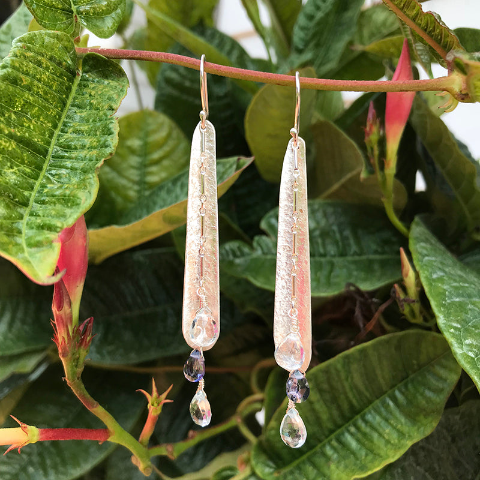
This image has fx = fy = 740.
Q: Kindly provide the distance between the faceted glass bead at (204, 328) and the red plant stem at (280, 77). Reply in plain English.
A: Roughly 52 millimetres in a straight line.
Q: distance from camera to the earring at (294, 282)? Reply in plain English.
A: It's 144 millimetres away.
Q: What depth would a depth sensor at the camera report for the clear teardrop gemstone at (293, 429)? Reply in plain English.
A: Looks like 150 millimetres.
